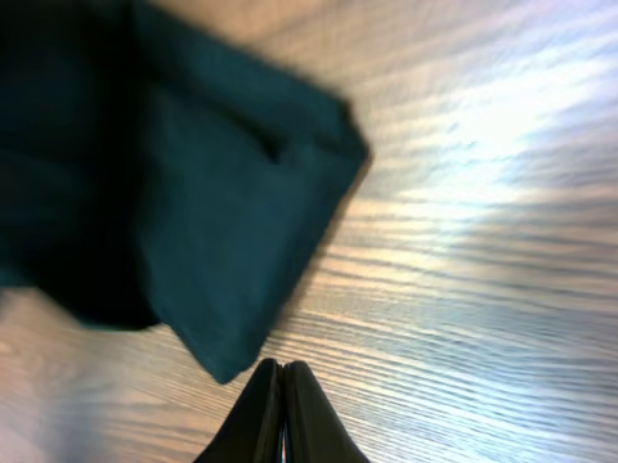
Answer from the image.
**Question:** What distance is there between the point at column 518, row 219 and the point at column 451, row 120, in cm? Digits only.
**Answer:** 5.3

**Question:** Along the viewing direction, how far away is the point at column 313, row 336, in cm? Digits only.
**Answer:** 25.0

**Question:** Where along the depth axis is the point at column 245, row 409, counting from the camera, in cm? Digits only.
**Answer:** 6.8

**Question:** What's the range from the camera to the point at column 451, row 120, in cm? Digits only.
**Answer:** 19.4

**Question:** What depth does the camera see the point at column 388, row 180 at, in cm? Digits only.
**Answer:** 21.3

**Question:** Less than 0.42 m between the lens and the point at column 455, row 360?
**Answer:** yes

